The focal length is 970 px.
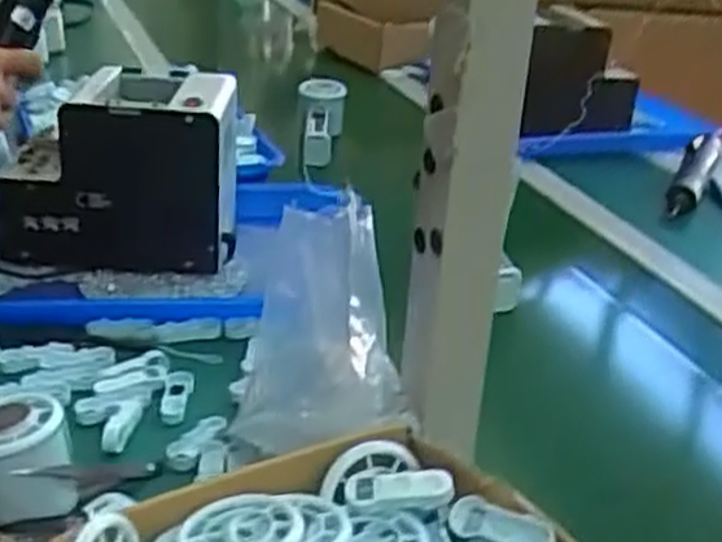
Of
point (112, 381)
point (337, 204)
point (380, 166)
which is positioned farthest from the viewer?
point (380, 166)

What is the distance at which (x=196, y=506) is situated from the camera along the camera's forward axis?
0.452 meters

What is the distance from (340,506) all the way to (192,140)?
39.7 cm

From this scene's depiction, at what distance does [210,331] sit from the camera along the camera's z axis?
29.20 inches

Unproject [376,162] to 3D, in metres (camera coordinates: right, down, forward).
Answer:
(0.018, -0.128, 1.149)

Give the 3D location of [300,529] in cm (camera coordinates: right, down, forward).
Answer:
(-2.7, 11.6, 43.5)

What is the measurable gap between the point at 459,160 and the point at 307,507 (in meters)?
0.186

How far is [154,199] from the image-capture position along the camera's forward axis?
80.2 centimetres

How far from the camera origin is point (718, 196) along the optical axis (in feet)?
3.283

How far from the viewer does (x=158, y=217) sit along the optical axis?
792mm

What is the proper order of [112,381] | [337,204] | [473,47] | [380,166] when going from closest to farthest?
[473,47] < [337,204] < [112,381] < [380,166]

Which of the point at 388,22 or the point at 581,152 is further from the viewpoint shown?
the point at 388,22

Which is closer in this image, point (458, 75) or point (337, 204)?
point (458, 75)

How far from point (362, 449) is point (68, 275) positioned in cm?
42.6

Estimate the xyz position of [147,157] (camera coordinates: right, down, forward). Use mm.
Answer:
(-172, -91, 784)

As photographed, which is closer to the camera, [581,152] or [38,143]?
[38,143]

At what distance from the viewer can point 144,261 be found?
2.677 ft

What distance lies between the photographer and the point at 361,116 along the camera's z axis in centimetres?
110.8

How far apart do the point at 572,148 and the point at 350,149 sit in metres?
0.314

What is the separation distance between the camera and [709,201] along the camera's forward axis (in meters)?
1.009

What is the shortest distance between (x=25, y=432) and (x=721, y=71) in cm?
128.6

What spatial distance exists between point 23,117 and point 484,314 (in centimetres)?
71.2

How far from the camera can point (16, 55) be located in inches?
32.70
